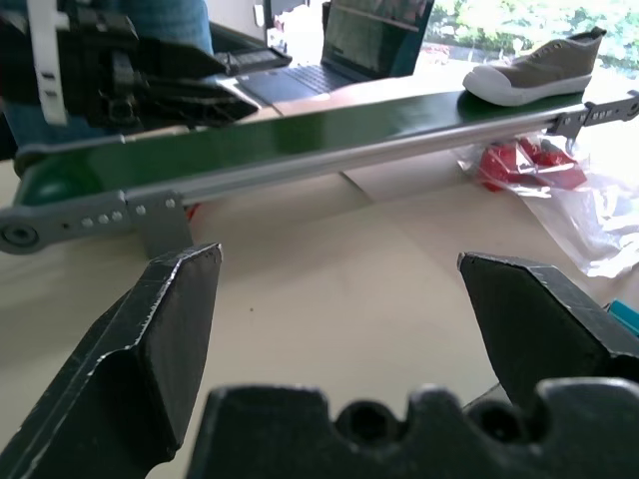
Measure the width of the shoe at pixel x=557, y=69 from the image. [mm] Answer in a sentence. From the image, the width of the shoe at pixel x=557, y=69 is estimated at 49 millimeters.
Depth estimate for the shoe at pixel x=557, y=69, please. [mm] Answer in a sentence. The depth of the shoe at pixel x=557, y=69 is 430 millimeters.
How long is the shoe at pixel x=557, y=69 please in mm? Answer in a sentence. The maximum extent of the shoe at pixel x=557, y=69 is roughly 144 millimeters.
